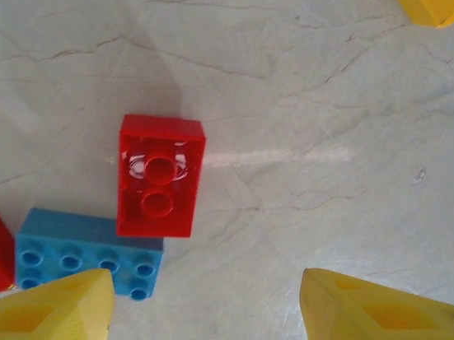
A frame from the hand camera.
(1) Suppose the lens faces north horizontally: is the red brick seen at (158, 175) more to the west or east of the image centre? Format: JSON
Solution: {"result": "west"}
(2) For a person standing opposite the camera and facing it, which side of the blue brick seen at (86, 256) is the red brick seen at (158, 175) on from their point of view, right or left? Format: JSON
Solution: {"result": "left"}
(3) If the items were listed from top to bottom as they appear in the image, would the red brick seen at (158, 175) come after the blue brick seen at (86, 256)? Format: JSON
Solution: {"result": "no"}
